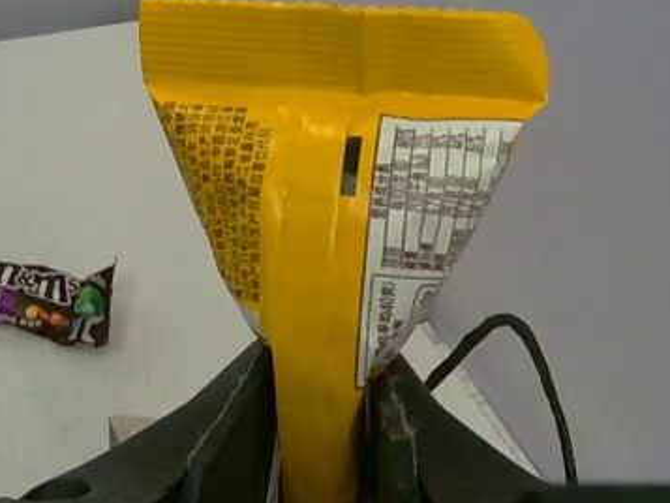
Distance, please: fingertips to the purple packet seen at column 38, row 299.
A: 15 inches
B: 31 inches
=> A
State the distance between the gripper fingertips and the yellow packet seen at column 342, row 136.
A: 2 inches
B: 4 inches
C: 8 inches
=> A
